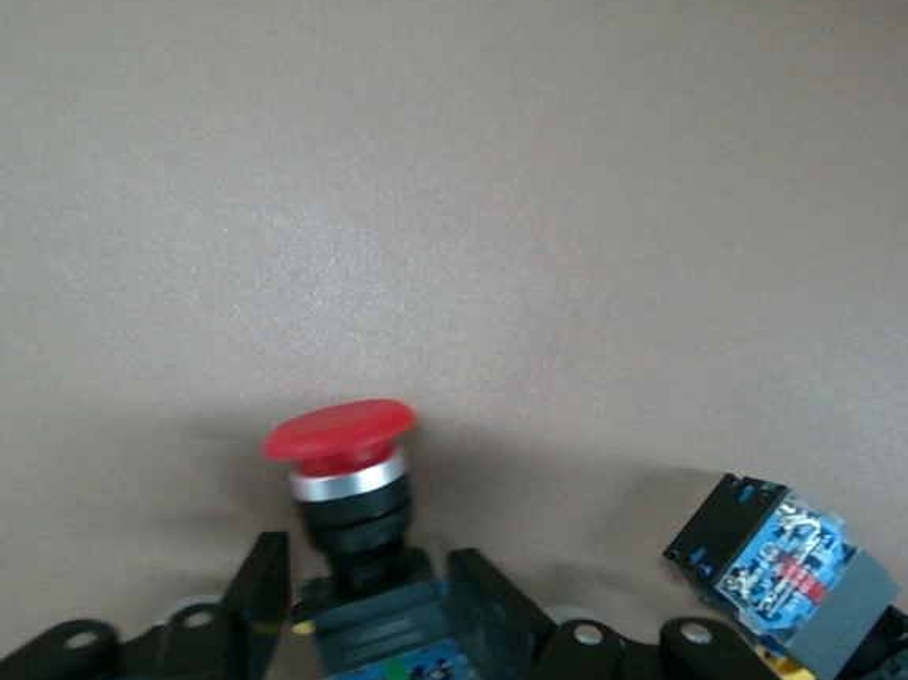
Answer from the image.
Question: Q: how far are the fingertips from the red button located at 346,439? A rough figure will do.
Answer: It's 2 inches.

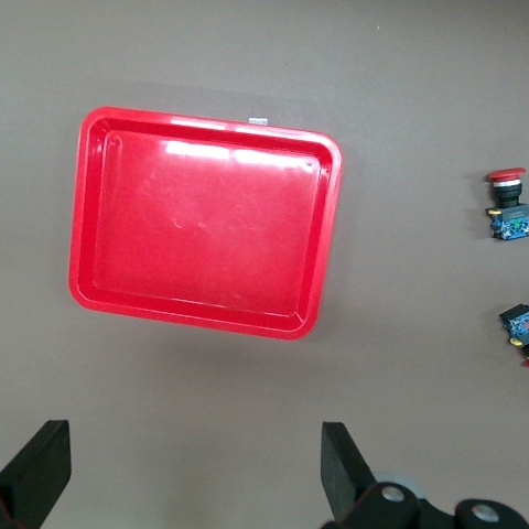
Question: Q: how far are the fingertips from the red tray located at 204,215? A rough figure will do.
Answer: It's 17 inches.

